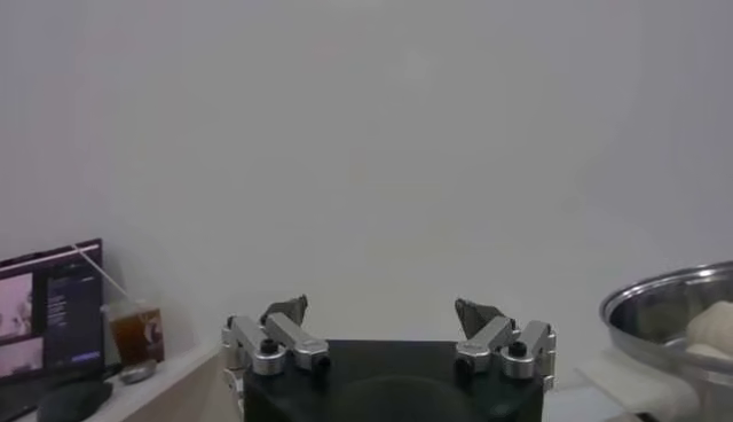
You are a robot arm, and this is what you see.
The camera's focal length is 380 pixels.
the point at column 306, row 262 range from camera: 69.2 centimeters
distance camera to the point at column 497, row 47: 65.3 centimeters
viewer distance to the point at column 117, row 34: 71.3 centimeters
